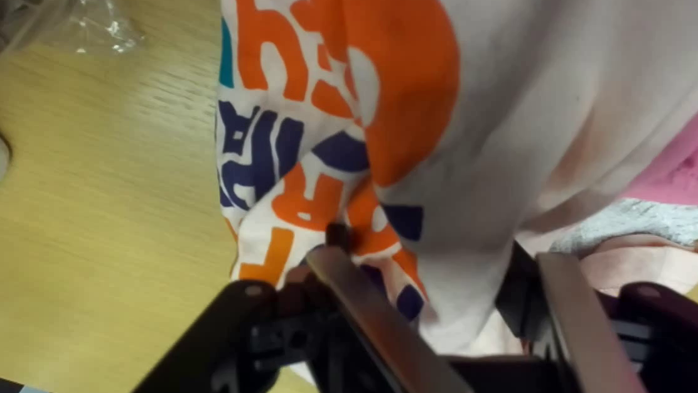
The camera's distance to the surface at (2, 333) is greater than its distance to the surface at (295, 140) by 7.1 inches.
The distance between the lens and the surface at (629, 339) is 4.6 inches.
Between the surface at (2, 333) and the surface at (80, 114), the distance is 9.3 inches.
